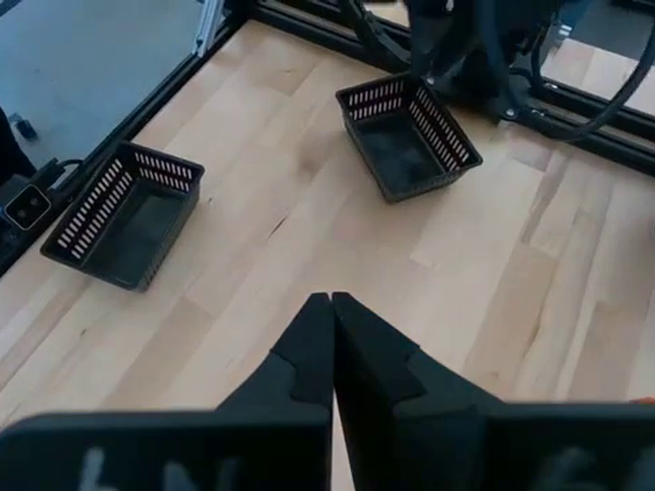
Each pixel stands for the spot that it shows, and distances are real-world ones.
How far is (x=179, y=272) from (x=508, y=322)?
350 millimetres

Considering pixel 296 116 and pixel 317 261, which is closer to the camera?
pixel 317 261

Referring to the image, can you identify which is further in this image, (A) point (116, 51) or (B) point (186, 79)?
(A) point (116, 51)

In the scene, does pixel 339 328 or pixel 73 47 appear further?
pixel 73 47

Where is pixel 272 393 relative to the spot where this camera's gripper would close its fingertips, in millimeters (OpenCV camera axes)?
(-9, 2, -49)

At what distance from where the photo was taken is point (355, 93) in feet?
1.789

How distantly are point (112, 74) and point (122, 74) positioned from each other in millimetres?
39

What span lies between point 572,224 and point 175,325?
457mm

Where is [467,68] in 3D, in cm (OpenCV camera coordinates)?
(17.7, -22.5, 57.9)

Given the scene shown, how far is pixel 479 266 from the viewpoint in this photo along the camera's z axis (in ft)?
1.634

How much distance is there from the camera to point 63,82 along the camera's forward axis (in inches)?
66.06

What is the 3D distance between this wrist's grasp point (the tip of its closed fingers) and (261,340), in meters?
0.350

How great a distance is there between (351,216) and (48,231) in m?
0.351

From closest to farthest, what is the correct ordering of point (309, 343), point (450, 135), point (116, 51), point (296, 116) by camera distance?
point (309, 343)
point (450, 135)
point (296, 116)
point (116, 51)

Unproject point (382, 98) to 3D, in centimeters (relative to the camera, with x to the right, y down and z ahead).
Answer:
(6.9, -18.6, 57.0)

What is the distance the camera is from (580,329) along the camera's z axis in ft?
1.550

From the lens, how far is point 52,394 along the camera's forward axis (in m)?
0.404

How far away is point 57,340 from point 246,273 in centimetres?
20.4

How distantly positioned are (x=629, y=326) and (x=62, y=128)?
1774 mm

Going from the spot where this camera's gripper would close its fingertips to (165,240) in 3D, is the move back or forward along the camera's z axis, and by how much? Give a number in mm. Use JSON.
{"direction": "forward", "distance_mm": 339}

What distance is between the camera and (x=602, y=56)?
2.174 ft

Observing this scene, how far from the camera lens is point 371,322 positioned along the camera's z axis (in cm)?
8.8

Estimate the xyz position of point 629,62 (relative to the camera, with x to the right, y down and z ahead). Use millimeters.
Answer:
(424, -259, 658)

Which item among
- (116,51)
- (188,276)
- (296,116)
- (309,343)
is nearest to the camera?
(309,343)

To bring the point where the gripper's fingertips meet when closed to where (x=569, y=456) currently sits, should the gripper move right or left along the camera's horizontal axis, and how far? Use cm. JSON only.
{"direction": "right", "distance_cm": 1.8}

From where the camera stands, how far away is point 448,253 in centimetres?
50.4

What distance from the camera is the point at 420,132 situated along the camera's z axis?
0.578 meters
